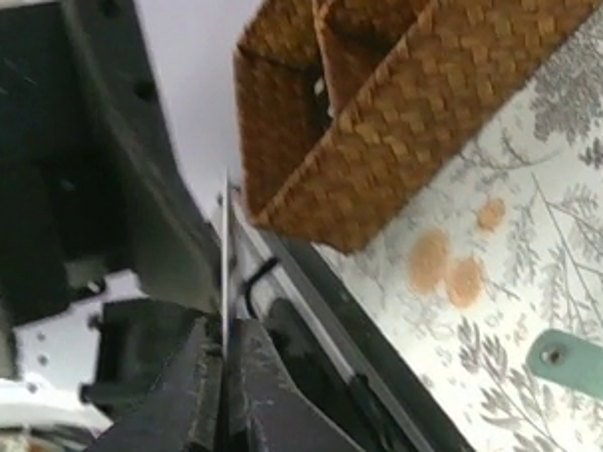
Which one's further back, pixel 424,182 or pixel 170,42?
Pixel 170,42.
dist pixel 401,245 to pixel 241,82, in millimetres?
190 millimetres.
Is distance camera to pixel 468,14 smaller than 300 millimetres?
No.
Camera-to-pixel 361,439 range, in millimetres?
522 millimetres.
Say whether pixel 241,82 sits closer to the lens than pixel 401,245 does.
No.
